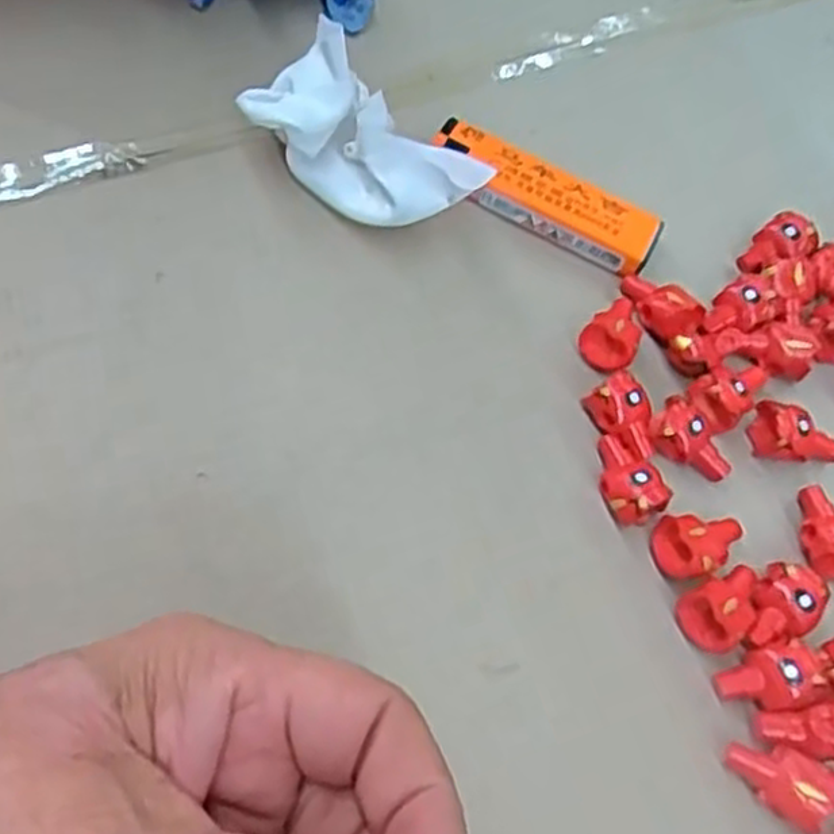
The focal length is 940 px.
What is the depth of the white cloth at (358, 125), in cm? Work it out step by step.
Edges: (282, 70), (437, 215)
True size ≈ 6.8 cm
Apparent size = √((437 − 282)² + (215 − 70)²) = 212 px
Distance from the camera = focal length × true size / apparent size = 940 × 6.8 / 212 = 30.2 cm
